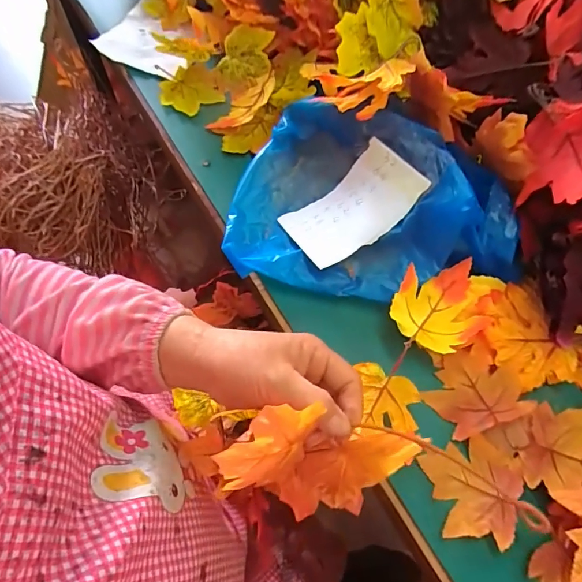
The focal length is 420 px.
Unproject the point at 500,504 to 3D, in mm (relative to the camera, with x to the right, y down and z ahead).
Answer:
(166, 170, 331)

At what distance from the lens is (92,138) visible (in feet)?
2.673

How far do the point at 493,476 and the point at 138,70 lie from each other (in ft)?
2.117

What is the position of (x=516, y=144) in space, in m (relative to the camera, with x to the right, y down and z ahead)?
(0.203, -0.132, 0.375)

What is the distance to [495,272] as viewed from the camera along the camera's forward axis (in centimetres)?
39.8

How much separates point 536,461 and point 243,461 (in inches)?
9.96

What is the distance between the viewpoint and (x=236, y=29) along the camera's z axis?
0.551 meters

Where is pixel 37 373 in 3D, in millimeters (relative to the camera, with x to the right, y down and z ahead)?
(-132, 43, 217)

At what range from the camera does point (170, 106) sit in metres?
0.545

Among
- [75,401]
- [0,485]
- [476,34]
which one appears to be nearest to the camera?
[0,485]

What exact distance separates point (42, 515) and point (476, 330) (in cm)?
34.2

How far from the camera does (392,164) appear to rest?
1.404ft

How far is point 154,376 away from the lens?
31.3 cm

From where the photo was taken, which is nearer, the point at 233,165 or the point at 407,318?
the point at 407,318

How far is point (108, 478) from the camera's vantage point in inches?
10.15

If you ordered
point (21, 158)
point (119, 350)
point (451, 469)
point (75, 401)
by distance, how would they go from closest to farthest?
point (75, 401)
point (119, 350)
point (451, 469)
point (21, 158)

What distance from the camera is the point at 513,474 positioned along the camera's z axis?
1.125 ft

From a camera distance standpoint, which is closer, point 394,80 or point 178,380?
point 178,380

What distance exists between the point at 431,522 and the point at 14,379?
312mm

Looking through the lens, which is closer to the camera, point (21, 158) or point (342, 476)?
point (342, 476)

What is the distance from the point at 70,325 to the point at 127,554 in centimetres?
16.2

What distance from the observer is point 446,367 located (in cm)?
39.1

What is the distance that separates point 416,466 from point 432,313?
138 millimetres
